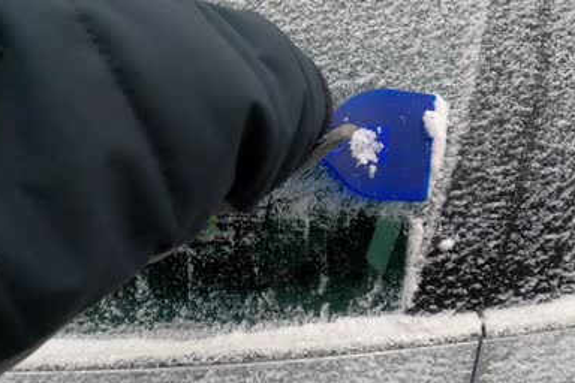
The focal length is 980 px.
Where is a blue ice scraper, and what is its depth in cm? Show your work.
Pixel: (396, 145)
Edges: (385, 201), (387, 90)
Apparent span = √((387 − 385)² + (201 − 90)²) = 111 px
Real span ≈ 10.5 cm
Distance from the camera = focal length × real span ÷ apparent span = 980 × 10.5 ÷ 111 = 92.7 cm
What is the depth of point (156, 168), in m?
0.64
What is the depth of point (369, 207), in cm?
92.6
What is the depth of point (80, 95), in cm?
61.0
